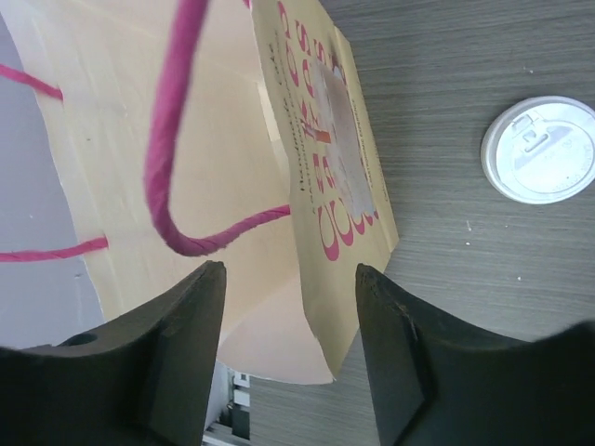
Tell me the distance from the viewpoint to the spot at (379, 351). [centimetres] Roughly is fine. 11 cm
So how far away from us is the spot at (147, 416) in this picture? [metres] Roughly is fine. 0.07 m
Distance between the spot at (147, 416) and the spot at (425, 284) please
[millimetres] 346 mm
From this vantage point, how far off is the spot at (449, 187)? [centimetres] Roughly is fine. 35 cm
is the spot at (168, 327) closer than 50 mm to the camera nope
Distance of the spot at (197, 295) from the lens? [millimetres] 107 mm
